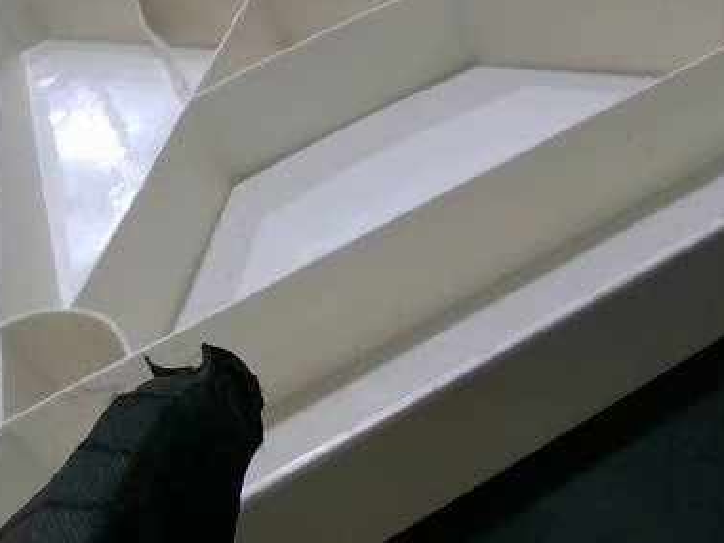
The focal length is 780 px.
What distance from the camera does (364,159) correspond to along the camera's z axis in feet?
0.829

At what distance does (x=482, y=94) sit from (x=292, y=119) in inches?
2.49

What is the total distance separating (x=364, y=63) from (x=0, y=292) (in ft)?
0.427

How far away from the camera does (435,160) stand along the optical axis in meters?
0.239

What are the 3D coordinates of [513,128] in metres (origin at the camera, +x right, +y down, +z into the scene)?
(0.047, -0.044, 0.238)

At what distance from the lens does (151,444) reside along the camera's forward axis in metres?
0.076

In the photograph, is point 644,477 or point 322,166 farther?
point 322,166

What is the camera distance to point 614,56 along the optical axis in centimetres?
23.8

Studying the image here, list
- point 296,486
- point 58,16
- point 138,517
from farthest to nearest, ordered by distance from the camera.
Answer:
1. point 58,16
2. point 296,486
3. point 138,517

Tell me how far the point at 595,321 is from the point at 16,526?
0.093m

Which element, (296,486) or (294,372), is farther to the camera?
(294,372)

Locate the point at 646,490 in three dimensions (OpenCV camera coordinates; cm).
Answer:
(5.4, 4.2, 14.2)

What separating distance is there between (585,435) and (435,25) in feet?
0.522

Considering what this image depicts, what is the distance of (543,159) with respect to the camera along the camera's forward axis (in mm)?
178

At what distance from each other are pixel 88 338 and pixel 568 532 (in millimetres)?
114

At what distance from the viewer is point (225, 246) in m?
0.243

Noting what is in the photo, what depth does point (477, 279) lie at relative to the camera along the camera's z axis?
190mm

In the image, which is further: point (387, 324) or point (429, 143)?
point (429, 143)

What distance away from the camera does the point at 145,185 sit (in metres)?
0.227

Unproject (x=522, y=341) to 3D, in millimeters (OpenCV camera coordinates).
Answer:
(26, 12, 125)

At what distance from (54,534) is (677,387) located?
0.125 m

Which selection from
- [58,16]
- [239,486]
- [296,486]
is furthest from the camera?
[58,16]

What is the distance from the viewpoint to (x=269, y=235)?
0.787 feet
